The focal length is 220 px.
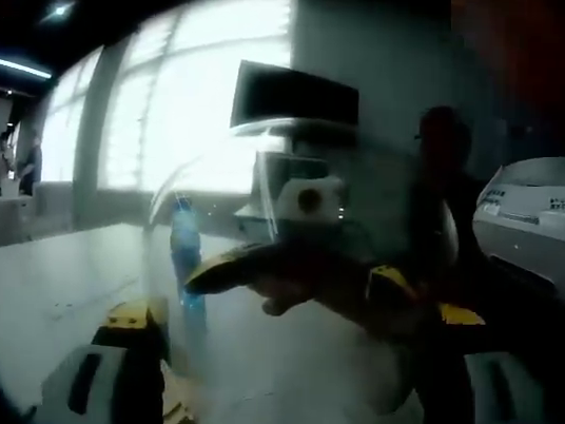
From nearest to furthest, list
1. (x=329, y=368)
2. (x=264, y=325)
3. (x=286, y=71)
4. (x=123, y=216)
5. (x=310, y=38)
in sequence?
(x=329, y=368)
(x=264, y=325)
(x=286, y=71)
(x=310, y=38)
(x=123, y=216)

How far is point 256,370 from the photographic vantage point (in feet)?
0.820

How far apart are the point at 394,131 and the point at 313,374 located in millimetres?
1239

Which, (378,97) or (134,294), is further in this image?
(378,97)

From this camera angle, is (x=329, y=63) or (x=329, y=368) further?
(x=329, y=63)

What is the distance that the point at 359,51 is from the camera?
3.549 ft

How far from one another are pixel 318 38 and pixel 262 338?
162.2cm

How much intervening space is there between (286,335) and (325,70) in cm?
138.7

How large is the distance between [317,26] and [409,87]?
0.759 metres

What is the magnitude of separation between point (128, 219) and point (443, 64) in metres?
2.646

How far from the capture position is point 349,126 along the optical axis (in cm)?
102.5

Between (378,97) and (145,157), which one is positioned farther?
(145,157)

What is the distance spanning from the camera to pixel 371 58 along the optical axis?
1.068m

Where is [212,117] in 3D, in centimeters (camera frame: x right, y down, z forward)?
(-47.8, -63.2, 135.6)

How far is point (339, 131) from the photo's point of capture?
1012mm

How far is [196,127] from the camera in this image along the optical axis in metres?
1.380

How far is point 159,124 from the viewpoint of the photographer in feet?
4.673

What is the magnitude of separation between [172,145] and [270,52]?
0.945 m

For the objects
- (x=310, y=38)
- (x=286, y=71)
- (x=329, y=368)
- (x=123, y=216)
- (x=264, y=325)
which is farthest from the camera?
(x=123, y=216)

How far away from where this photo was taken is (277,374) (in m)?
0.244

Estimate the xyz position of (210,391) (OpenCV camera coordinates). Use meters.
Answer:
(-0.093, 0.220, 0.197)

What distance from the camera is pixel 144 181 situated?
1.481 meters

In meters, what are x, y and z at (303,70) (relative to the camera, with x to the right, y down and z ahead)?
(0.117, -0.895, 1.201)
